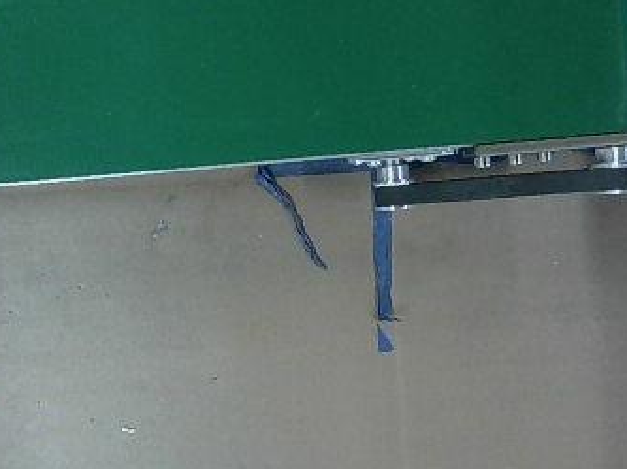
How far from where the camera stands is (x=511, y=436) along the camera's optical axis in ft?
1.57

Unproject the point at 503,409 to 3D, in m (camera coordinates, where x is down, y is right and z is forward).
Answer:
(0.094, 0.102, 0.477)

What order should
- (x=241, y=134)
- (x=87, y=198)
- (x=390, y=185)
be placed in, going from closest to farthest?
1. (x=241, y=134)
2. (x=390, y=185)
3. (x=87, y=198)

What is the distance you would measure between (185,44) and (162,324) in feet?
0.51

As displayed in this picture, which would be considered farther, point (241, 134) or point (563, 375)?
point (563, 375)

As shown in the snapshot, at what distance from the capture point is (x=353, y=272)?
1.536 feet

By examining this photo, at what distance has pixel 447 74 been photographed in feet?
1.28

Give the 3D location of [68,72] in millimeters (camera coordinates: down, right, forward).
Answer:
(-72, -108, 383)

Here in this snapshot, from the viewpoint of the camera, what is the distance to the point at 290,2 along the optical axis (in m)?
0.39

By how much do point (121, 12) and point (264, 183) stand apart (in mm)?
122

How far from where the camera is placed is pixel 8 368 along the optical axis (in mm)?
462

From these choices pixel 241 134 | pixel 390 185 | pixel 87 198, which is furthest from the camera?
pixel 87 198

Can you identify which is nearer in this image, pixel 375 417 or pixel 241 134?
pixel 241 134

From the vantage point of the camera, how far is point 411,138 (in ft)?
1.28

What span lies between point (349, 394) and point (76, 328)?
150mm

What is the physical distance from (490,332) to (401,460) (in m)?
0.08

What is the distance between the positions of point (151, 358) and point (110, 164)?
4.99 inches

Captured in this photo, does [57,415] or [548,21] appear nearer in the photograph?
[548,21]

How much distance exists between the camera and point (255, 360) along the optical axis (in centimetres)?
46.9

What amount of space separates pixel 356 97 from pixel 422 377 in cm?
16.6

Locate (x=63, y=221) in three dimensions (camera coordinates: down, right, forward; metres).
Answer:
(-0.007, -0.132, 0.458)

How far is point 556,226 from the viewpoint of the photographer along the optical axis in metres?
0.47

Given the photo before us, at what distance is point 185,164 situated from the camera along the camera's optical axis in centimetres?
38.6
